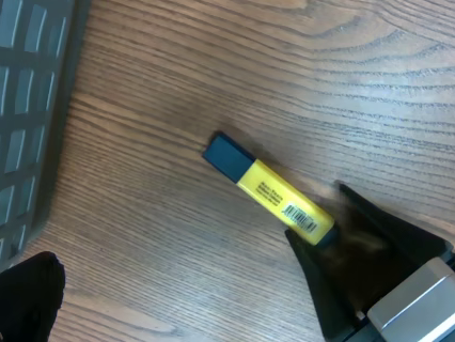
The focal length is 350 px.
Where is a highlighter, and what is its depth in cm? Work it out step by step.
Pixel: (244, 169)
Edge pixels: (210, 143), (334, 241)
Size in pixels = sqrt((334 - 210)**2 + (241 - 143)**2) = 158 px
True size ~ 11.8 cm
Depth = focal length * true size / size in pixels = 350 * 11.8 / 158 = 26.1 cm
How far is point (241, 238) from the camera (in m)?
0.276
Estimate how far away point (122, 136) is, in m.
0.274
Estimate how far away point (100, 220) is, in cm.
28.5
